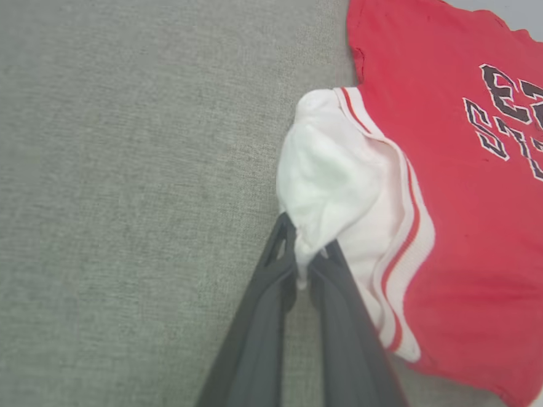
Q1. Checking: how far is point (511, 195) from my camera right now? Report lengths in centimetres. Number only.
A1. 18.3

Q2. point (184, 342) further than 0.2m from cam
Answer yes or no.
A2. no

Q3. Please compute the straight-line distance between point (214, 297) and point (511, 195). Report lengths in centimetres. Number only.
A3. 19.8

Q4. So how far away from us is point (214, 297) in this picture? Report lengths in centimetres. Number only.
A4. 14.9

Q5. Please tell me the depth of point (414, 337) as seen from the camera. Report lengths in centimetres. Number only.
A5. 13.9

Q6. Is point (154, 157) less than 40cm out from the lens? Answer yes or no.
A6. yes

